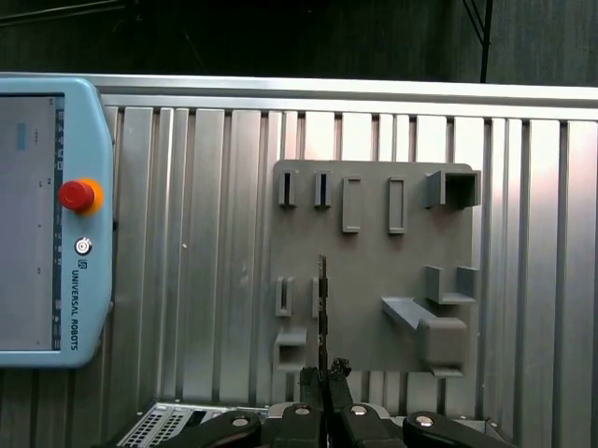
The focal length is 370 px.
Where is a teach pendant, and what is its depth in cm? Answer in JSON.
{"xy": [42, 215], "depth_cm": 37.1}
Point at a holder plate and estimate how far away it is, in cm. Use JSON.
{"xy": [374, 281], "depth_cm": 38.3}
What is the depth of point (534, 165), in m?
0.387
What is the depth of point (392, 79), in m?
1.204
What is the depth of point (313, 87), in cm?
39.5
